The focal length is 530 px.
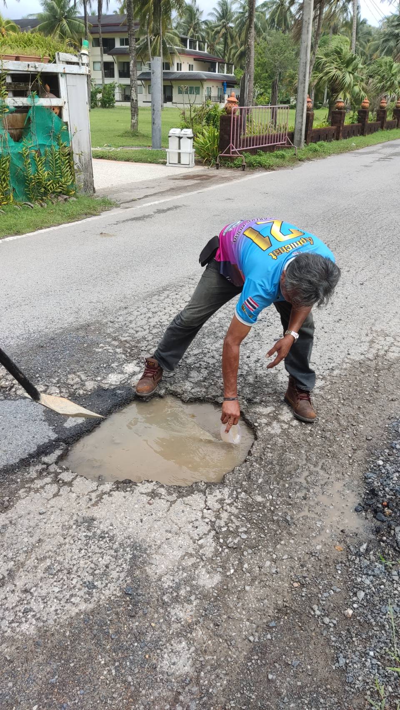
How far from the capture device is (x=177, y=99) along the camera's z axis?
163 feet

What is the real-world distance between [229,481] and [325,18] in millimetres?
37615

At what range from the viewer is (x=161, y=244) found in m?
6.34

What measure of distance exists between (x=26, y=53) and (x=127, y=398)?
6516 millimetres

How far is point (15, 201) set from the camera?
7777mm

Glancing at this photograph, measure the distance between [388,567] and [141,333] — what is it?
2.44 metres

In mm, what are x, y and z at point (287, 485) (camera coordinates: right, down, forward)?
(423, 627, 2566)

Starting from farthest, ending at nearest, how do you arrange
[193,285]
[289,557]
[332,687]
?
[193,285] > [289,557] > [332,687]

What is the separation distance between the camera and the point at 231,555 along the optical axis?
2162 mm

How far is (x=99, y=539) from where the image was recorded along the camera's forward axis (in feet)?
7.29

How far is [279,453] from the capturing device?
109 inches

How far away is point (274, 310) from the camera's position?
4.64 metres

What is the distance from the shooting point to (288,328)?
269cm

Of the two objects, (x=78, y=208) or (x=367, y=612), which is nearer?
(x=367, y=612)

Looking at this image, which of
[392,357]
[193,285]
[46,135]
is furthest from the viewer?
[46,135]

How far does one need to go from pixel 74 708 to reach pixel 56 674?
0.13 metres

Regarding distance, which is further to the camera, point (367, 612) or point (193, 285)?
point (193, 285)

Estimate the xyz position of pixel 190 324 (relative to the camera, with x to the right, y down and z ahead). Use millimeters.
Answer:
(-59, -181, 3191)

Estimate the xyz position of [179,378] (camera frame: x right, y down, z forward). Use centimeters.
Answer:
(-13, 16, 348)

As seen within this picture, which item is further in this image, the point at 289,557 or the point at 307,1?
the point at 307,1

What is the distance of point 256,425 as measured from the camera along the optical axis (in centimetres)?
303

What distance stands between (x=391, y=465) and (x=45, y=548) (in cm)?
172

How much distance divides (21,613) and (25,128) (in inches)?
286
